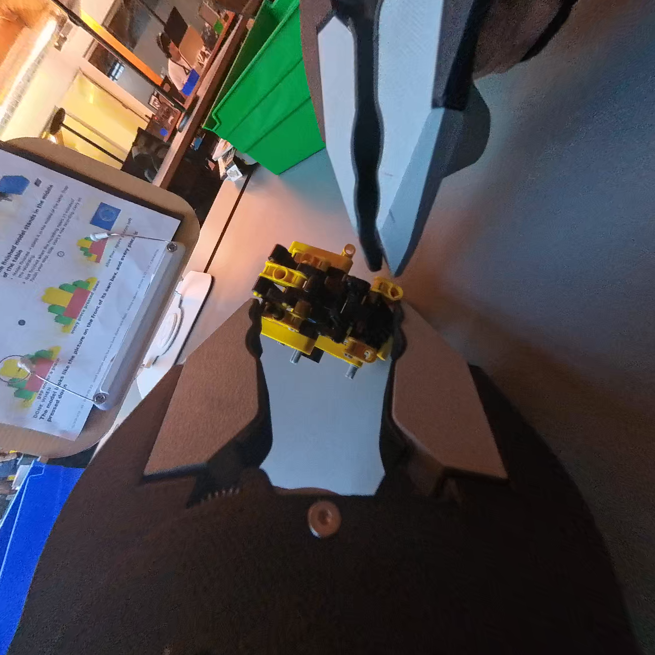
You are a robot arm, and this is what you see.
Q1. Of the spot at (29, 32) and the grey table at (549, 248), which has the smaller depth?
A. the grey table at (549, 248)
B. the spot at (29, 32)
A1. A

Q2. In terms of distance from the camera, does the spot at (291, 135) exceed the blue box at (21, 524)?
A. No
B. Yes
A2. B

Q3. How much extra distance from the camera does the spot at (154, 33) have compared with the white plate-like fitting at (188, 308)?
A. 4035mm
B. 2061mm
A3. A

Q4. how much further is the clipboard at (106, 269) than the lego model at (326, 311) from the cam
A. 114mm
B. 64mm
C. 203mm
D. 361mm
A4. C

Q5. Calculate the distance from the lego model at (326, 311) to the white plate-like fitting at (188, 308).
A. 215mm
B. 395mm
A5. B

